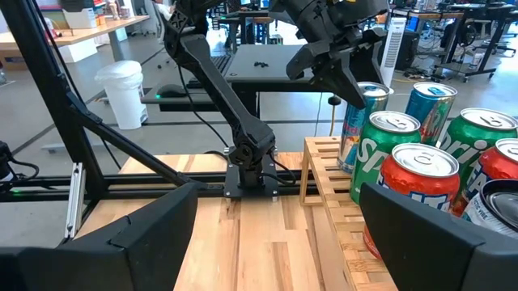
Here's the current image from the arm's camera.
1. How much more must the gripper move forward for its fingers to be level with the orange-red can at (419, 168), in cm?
Roughly 10.6cm.
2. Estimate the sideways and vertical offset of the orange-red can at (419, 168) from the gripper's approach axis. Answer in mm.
Move 129mm right and 40mm down.
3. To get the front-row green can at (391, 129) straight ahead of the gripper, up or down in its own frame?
Shift down.
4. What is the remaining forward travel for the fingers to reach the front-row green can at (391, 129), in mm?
It's 173mm.
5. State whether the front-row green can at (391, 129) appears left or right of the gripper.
Right, judging by the image.
